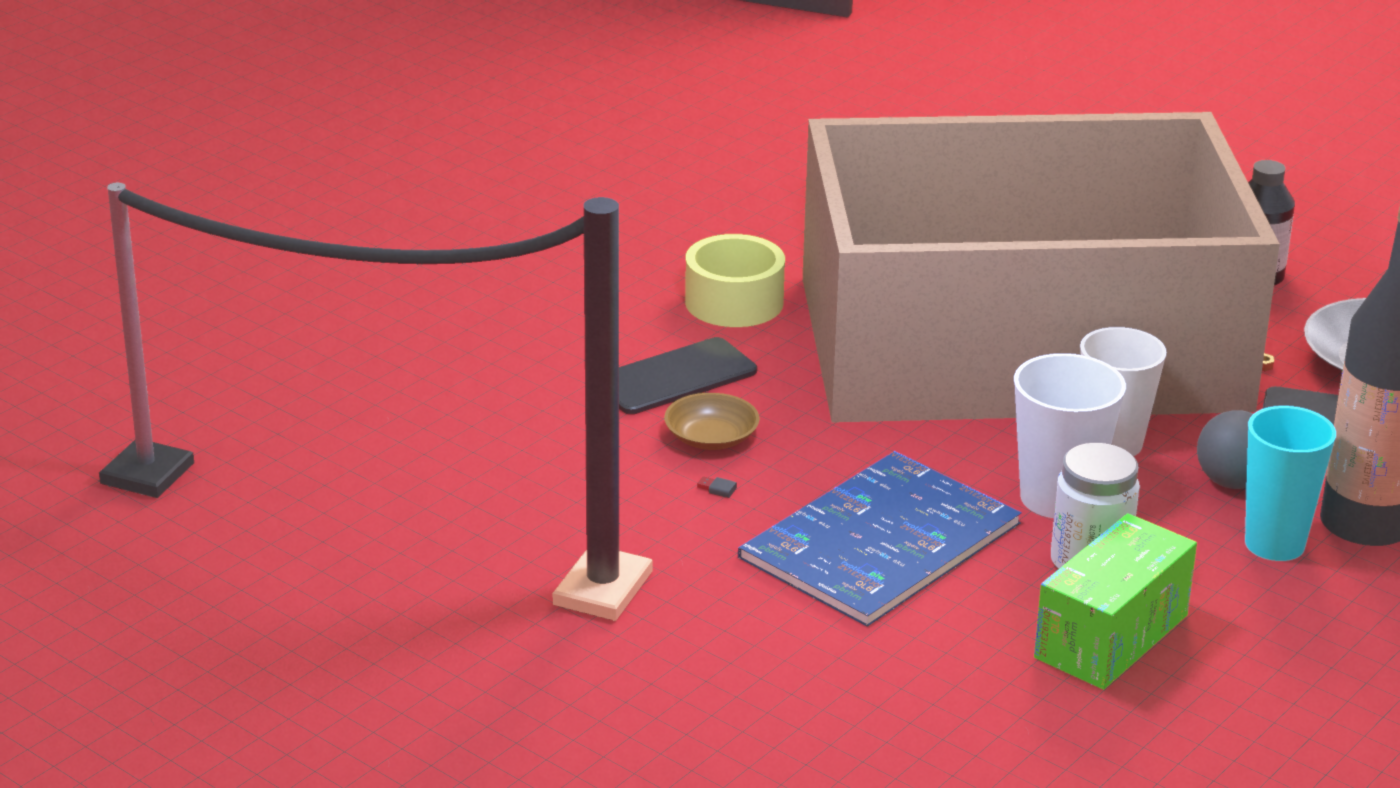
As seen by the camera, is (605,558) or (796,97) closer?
(605,558)

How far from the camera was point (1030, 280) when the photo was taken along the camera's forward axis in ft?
7.753

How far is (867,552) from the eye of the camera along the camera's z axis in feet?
7.334

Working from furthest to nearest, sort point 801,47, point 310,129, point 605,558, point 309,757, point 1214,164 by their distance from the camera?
point 801,47 > point 310,129 > point 1214,164 > point 605,558 > point 309,757

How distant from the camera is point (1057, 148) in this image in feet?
8.450

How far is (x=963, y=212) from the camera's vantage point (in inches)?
102.53

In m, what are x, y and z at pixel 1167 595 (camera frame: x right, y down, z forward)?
(0.363, 0.157, 2.138)

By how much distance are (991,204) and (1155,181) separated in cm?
15.7

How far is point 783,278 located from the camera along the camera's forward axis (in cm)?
258.0

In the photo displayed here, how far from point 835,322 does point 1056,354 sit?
0.648ft

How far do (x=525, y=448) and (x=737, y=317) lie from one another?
11.17 inches

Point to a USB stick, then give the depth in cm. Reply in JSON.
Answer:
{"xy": [718, 486], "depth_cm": 232.1}

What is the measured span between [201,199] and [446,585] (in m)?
0.725

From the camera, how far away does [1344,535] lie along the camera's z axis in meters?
2.278

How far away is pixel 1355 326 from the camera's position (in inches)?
86.70

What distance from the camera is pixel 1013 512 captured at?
2288 mm

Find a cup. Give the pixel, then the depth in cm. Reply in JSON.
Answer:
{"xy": [1061, 418], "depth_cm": 223.5}

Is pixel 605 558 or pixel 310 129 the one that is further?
pixel 310 129

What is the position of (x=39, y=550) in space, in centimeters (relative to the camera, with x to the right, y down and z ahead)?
(-53.8, 12.7, 224.1)
